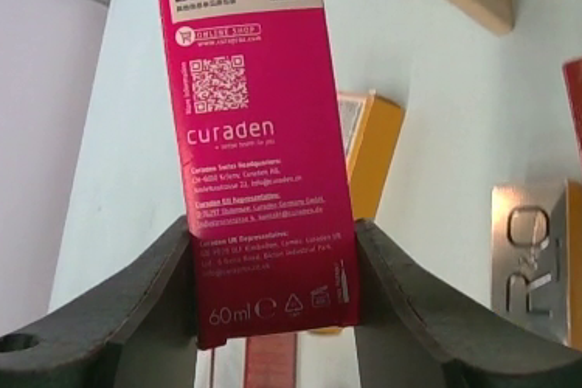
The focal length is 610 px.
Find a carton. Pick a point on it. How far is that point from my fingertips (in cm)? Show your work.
Where the fingertips would meet: at (278, 227), depth ≈ 14.9 cm
Carton: at (242, 47), depth ≈ 13.2 cm
Forward = object depth - fingertip depth = 13.2 - 14.9 = -1.7 cm
Right of the fingertips ≈ -0.7 cm
Down from the fingertips ≈ -4.1 cm
Total distance = sqrt(forward^2 + right^2 + down^2) = sqrt((-1.7)^2 + (-0.7)^2 + (-4.1)^2) = 4.5 cm
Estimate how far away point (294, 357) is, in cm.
50.7
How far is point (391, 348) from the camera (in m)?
0.091
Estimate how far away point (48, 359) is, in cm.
6.6
